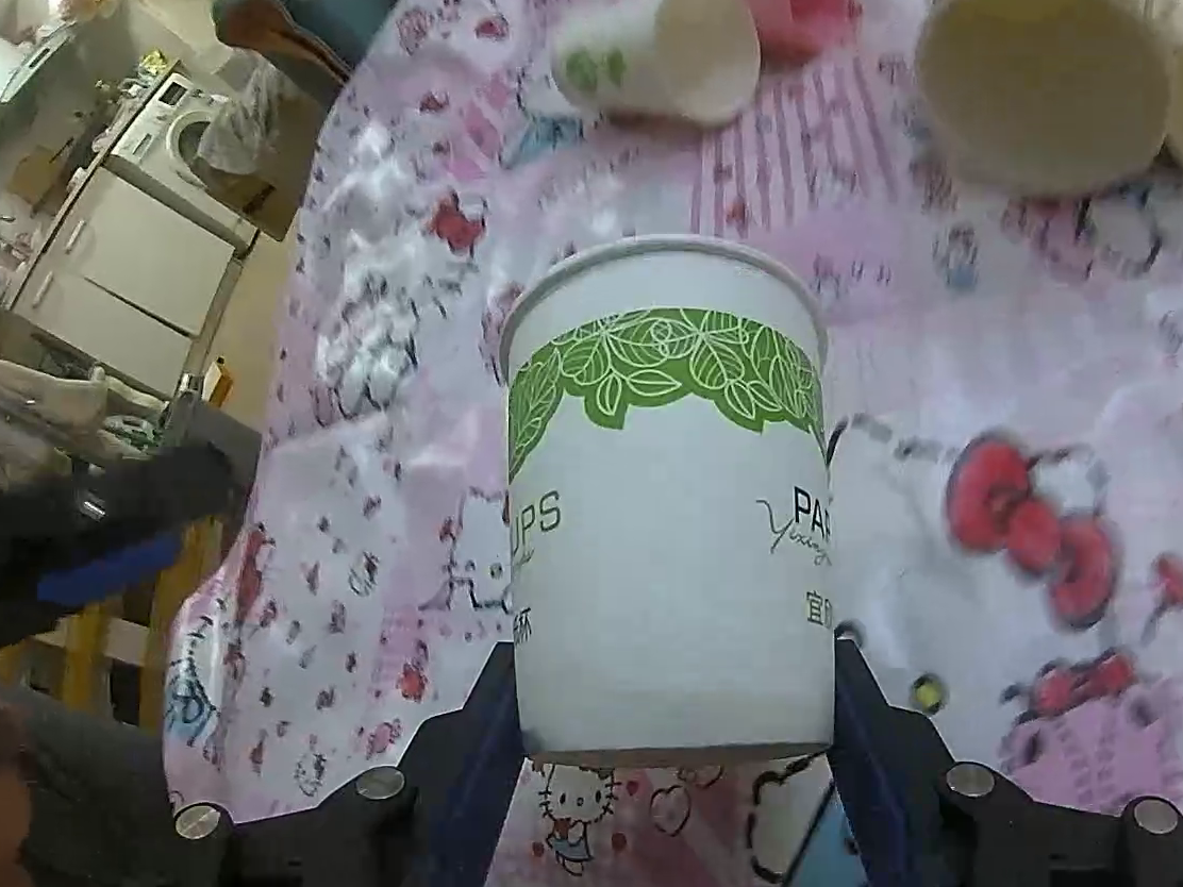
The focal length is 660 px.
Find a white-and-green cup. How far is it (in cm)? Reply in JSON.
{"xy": [668, 509], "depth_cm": 9.9}
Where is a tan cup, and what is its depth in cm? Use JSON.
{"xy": [1040, 78], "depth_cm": 14.6}
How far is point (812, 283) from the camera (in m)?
0.21
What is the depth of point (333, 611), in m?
0.24
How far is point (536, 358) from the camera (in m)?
0.12
